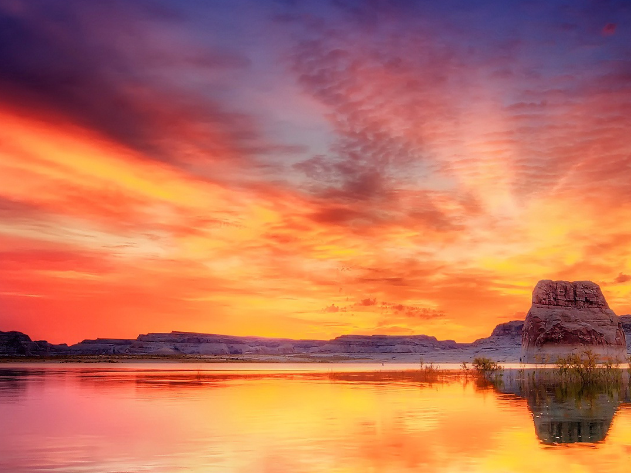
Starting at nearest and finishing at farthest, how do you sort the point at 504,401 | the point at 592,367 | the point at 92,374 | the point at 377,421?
1. the point at 377,421
2. the point at 504,401
3. the point at 592,367
4. the point at 92,374

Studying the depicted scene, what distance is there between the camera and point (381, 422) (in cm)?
1992

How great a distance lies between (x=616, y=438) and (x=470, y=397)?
14.3m

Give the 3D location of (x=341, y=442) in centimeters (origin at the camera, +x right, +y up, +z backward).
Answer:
(75, -527, -1598)

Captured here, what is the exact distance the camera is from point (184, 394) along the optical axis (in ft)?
111

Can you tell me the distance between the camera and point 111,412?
24.7m

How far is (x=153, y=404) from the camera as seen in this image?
2754cm

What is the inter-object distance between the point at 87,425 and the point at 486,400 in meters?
15.5

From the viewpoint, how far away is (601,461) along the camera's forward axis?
1198 centimetres

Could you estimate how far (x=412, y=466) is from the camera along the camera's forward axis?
40.8 ft

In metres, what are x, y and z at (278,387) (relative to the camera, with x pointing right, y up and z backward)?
(-1.96, -9.37, -39.38)

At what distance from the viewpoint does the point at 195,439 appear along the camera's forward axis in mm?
17284

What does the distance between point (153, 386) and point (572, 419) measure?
92.6 ft

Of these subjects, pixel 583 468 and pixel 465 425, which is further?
pixel 465 425

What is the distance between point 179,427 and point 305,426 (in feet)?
12.2

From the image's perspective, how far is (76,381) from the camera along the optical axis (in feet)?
159

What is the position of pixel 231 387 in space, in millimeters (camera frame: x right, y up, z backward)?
(-4739, -9382, -40023)

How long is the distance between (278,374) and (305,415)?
132 ft

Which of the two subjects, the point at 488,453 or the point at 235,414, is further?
the point at 235,414

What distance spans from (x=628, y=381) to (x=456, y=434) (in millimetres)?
25365

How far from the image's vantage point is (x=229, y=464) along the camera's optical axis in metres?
13.4

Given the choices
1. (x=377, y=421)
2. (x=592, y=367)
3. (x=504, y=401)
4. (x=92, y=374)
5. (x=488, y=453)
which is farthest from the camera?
(x=92, y=374)
